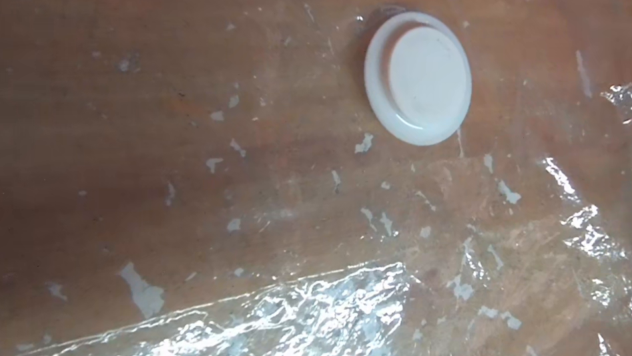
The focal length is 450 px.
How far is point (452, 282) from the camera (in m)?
0.225
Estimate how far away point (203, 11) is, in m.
0.166
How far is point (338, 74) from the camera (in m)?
0.193
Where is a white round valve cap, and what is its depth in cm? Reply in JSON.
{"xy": [418, 81], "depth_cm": 20.0}
